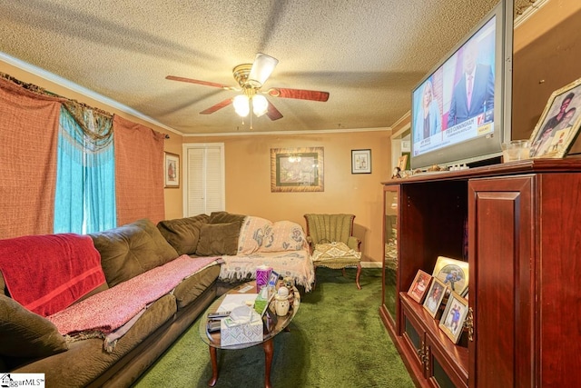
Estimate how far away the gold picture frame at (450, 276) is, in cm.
160.7
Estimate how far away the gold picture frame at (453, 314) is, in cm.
135.7
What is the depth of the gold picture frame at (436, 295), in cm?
160.2
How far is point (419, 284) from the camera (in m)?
1.800
